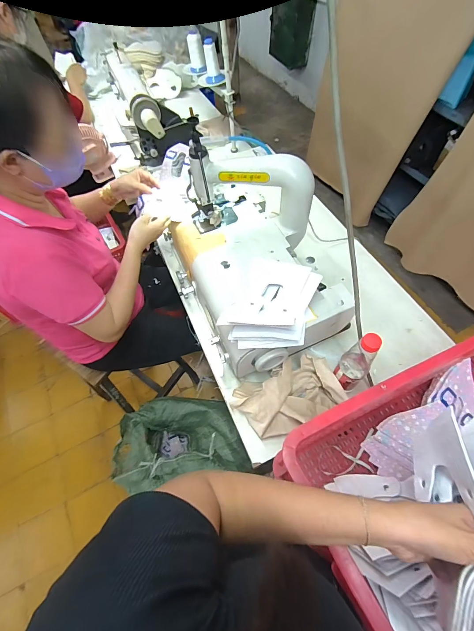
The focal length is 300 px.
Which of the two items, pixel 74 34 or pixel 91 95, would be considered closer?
pixel 91 95

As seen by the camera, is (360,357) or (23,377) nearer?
(360,357)

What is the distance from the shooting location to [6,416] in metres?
1.436

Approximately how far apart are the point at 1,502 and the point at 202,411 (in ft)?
3.306

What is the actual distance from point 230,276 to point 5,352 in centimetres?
150.1

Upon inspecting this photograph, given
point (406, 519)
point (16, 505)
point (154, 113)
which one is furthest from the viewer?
point (16, 505)

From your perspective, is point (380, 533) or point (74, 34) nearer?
point (380, 533)

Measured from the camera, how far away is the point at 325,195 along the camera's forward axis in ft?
6.833

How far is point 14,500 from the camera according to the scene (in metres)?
1.253

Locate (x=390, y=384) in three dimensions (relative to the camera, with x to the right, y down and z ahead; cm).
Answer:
(24.1, 10.8, 47.1)

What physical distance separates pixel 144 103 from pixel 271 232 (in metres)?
0.720

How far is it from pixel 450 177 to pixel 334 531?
4.788 feet

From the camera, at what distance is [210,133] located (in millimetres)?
1212

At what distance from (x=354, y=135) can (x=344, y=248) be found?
106.8 centimetres

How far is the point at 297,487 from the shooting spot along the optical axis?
1.083 ft

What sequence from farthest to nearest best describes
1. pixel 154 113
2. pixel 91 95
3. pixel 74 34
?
pixel 74 34 → pixel 91 95 → pixel 154 113

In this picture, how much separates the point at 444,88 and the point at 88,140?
1.379 metres

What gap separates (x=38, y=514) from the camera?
1.202m

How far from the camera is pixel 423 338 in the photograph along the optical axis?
713 mm

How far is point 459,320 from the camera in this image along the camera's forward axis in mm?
1513

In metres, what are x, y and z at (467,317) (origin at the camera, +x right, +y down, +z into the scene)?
(1.146, 0.012, 1.494)

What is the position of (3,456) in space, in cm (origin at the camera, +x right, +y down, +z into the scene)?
(-104.5, 63.0, 134.2)

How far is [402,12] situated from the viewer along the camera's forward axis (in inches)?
45.91
